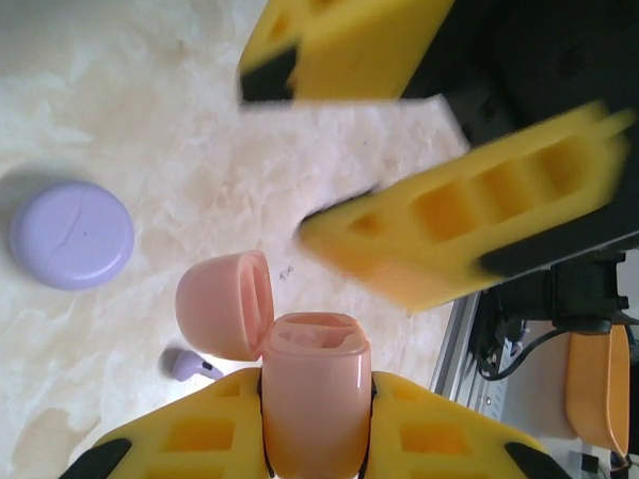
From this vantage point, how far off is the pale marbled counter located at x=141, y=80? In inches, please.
9 in.
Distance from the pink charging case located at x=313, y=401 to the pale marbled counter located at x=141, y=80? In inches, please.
9 in.
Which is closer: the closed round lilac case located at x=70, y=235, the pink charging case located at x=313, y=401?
The pink charging case.
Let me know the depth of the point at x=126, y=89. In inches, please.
9 in.
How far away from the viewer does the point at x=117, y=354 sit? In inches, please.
8 in.
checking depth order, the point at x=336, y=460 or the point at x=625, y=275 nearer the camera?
The point at x=336, y=460.
